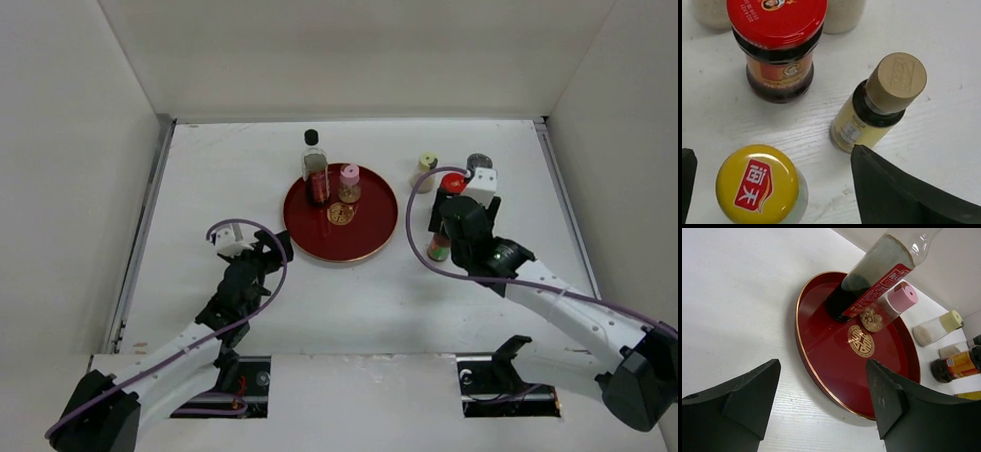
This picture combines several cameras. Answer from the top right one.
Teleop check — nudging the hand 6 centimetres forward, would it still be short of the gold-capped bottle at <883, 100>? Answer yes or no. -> no
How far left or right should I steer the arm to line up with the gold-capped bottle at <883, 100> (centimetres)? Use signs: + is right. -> +6.2
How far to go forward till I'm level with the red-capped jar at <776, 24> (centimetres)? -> 9.6
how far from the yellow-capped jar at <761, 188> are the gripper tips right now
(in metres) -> 0.016
